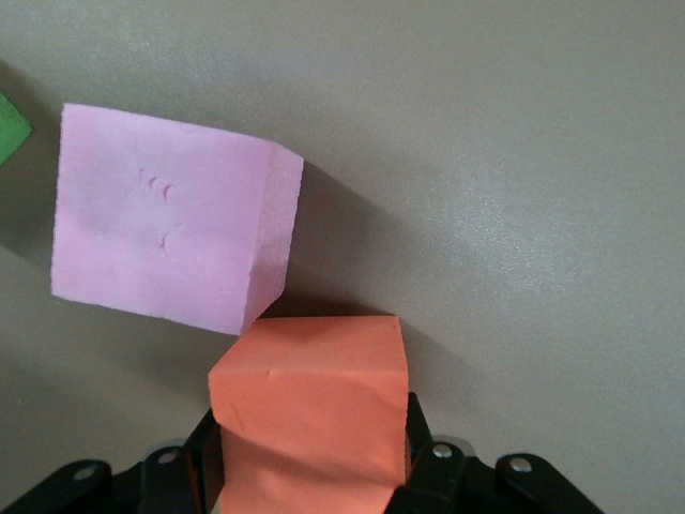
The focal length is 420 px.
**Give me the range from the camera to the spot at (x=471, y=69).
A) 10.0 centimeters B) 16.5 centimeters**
B)

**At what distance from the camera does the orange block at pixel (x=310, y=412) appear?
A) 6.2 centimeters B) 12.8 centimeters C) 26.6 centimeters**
B)

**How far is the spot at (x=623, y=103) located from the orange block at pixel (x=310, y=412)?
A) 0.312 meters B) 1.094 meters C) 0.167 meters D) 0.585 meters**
C)

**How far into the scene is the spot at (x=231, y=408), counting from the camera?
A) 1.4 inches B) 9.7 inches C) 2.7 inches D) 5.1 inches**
D)

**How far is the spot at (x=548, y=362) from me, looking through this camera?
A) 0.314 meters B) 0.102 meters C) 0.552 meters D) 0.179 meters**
D)

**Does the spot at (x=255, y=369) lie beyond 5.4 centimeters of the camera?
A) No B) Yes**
B)

